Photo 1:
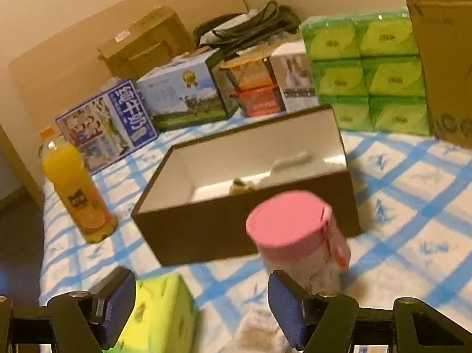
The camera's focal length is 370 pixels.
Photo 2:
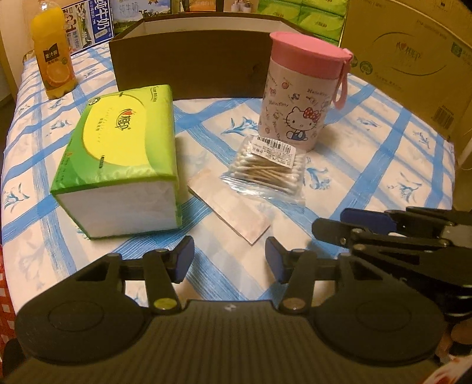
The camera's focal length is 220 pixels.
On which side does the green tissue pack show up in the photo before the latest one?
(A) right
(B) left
A
